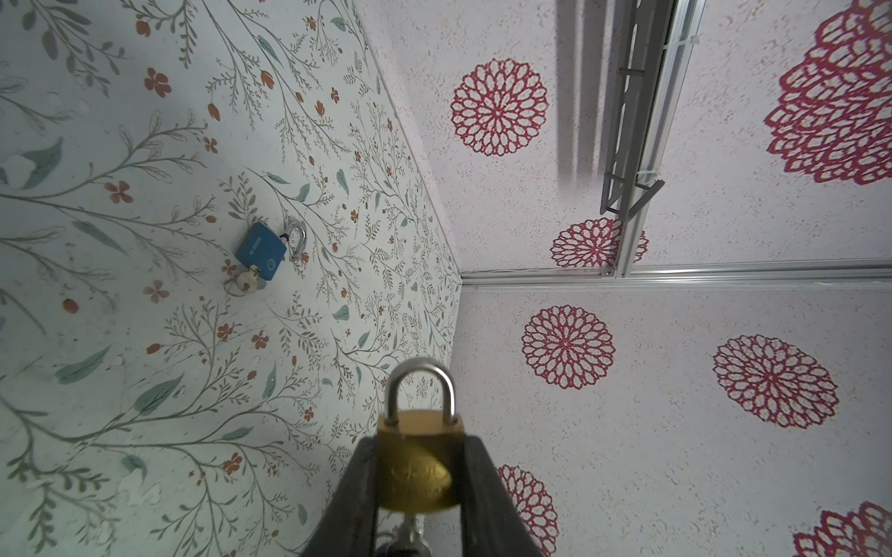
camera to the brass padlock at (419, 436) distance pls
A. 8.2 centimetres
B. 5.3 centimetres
A
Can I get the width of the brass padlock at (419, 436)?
2.3 centimetres
